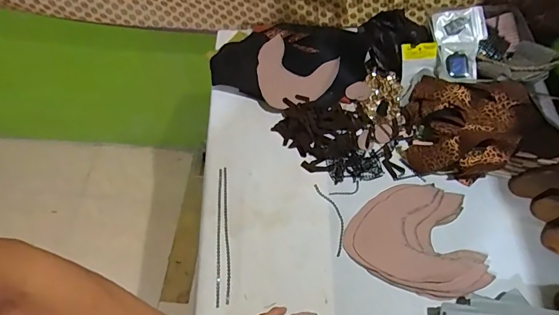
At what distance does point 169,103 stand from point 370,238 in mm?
980

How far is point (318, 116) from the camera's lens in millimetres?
748

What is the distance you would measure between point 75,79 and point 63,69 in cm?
4.9

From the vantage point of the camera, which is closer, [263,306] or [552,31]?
[263,306]

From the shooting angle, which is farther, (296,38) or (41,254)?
(296,38)

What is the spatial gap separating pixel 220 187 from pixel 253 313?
22.3cm

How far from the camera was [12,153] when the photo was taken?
171.2cm

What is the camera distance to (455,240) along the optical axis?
0.647 m

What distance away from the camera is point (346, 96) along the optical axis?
78.0cm

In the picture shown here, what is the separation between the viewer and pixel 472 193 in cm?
68.7

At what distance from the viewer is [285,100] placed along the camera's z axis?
0.765m

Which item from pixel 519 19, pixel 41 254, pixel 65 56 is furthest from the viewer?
pixel 65 56

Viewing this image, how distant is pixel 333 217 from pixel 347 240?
0.046 meters

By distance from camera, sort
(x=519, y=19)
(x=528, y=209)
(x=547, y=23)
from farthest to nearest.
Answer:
(x=547, y=23) → (x=519, y=19) → (x=528, y=209)

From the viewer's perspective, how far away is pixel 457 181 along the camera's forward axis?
0.702 metres

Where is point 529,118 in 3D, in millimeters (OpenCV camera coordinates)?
(438, -68, 679)

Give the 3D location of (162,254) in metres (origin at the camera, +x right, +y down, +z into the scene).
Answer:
(-0.474, 0.394, 1.573)

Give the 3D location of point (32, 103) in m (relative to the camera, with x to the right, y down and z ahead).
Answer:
(-0.930, -0.204, 1.459)

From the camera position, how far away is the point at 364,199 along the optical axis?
68.7 cm

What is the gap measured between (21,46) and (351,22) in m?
0.964

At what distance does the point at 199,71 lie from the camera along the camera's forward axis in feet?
3.977

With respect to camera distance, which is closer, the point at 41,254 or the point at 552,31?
the point at 41,254

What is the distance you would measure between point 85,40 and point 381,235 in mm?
956
